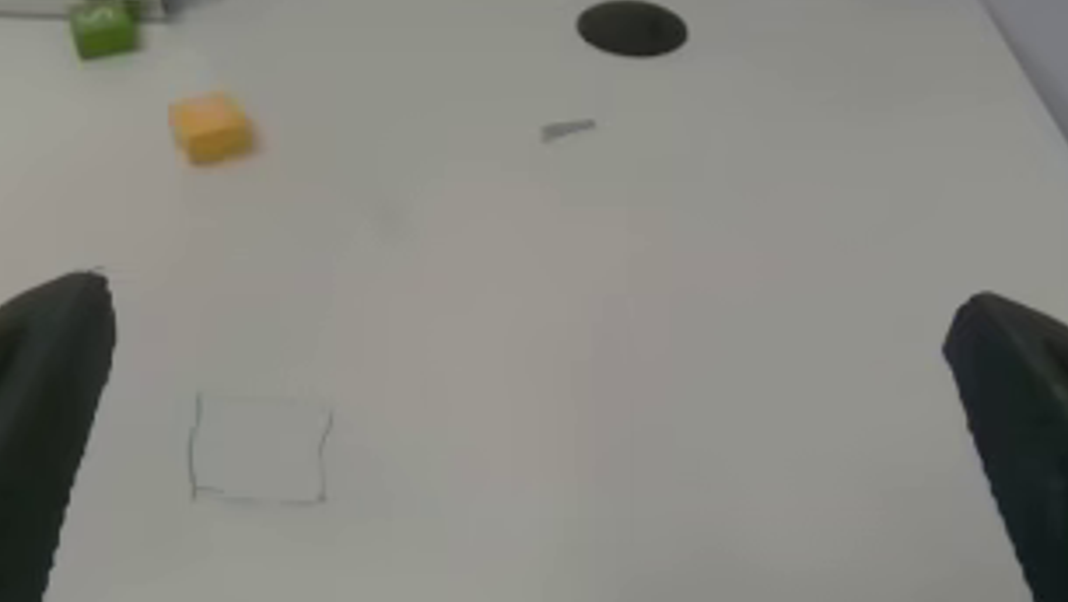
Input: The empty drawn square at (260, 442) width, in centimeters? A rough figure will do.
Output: Roughly 5 cm.
